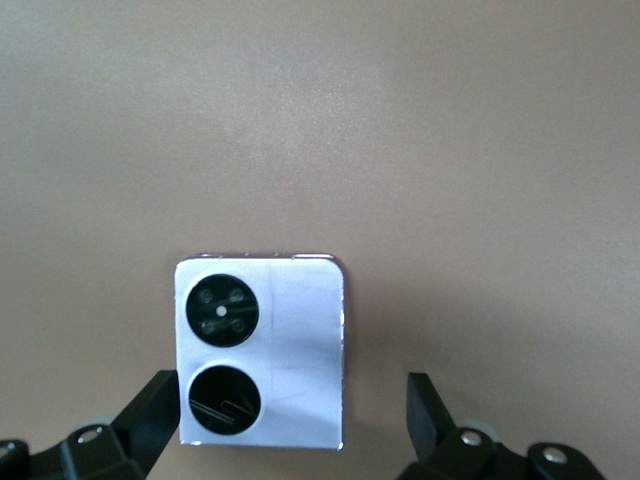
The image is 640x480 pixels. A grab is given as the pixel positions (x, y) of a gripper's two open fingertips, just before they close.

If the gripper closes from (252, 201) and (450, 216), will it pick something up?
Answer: No

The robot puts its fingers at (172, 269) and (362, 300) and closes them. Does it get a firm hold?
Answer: Yes

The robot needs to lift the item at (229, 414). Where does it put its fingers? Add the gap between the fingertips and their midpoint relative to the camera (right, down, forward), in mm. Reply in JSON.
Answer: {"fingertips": [[171, 344], [362, 348]], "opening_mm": 90, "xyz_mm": [-27, 49, 180]}

